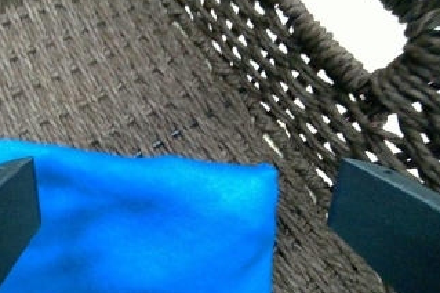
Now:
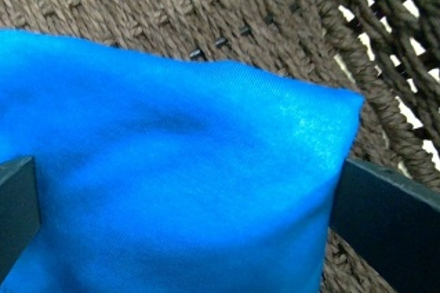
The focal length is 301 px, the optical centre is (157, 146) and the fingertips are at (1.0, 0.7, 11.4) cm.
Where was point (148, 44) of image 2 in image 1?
[120, 140]
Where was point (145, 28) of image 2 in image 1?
[117, 128]
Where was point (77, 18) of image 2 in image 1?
[66, 124]
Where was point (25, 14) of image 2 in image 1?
[26, 124]
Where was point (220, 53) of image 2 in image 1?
[175, 141]
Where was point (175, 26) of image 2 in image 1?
[140, 125]
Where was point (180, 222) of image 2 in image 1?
[144, 278]
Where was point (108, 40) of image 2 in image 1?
[89, 139]
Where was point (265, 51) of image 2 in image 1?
[210, 137]
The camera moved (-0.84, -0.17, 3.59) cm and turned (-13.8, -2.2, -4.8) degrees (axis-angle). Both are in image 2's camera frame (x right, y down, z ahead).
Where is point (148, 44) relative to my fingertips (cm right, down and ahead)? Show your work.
In image 1: (120, 140)
Lens distortion: small
Without the rotation = (120, 140) rotated by (13.8, 2.2, 4.8) degrees = (134, 63)
Disparity in y = 63 - 44 = 19 px
Pixels from centre = 63 - 146 = -83 px
Depth = (focal length × move down - pixels from centre × move ahead) / disparity = (301 × (-0.17) - (-83) × 3.59) / 19 = (-51.17 - (-297.97)) / 19 = 246.8 / 19 = 13.0 cm
Right of the camera = (x - centre x) × depth / focal length = (148 - 157) × 13.0 / 301 = -0.4 cm
Down from the camera = (y - centre y) × depth / focal length = (44 - 146) × 13.0 / 301 = -4.4 cm
Offset = (right, down, depth) - fingertips = (-0.4, -4.4, 13.0) - (1.0, 0.7, 11.4) = (-1.4, -5.1, 1.6) cm
If I closed now, would that point be between the fingertips? no
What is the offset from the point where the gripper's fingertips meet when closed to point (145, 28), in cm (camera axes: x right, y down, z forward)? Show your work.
In image 1: (117, 128)
Lens distortion: small
Without the rotation = (117, 128) rotated by (13.8, 2.2, 4.8) degrees = (132, 50)
Disparity in y = 50 - 28 = 22 px
Pixels from centre = 50 - 146 = -96 px
Depth = (focal length × move down - pixels from centre × move ahead) / disparity = (301 × (-0.17) - (-96) × 3.59) / 22 = (-51.17 - (-344.64)) / 22 = 293.47 / 22 = 13.3 cm
Right of the camera = (x - centre x) × depth / focal length = (145 - 157) × 13.3 / 301 = -0.5 cm
Down from the camera = (y - centre y) × depth / focal length = (28 - 146) × 13.3 / 301 = -5.2 cm
Offset = (right, down, depth) - fingertips = (-0.5, -5.2, 13.3) - (1.0, 0.7, 11.4) = (-1.5, -5.9, 1.9) cm
If I closed now, would that point be between the fingertips? no
